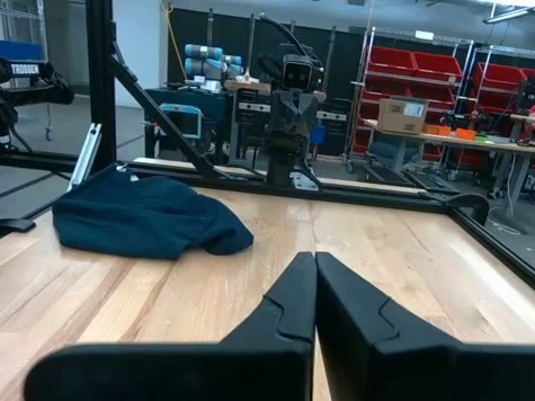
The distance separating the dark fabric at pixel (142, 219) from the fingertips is 43.7 cm.
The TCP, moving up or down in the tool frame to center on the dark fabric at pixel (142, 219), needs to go 13.8 cm down.
